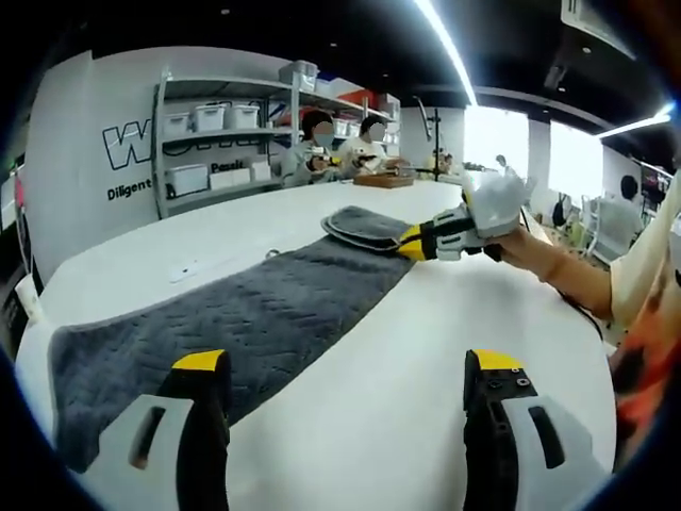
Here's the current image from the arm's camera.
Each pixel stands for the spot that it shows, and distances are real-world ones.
**Length of the straight line joining the spot at pixel (x=324, y=212) and the spot at pixel (x=410, y=319)?**
46.8 centimeters

**Guess how far the spot at pixel (x=474, y=129) is from the lens.**
444.2 centimeters

**What's the depth of the spot at pixel (x=410, y=319) in this frame?**
21.8 centimeters

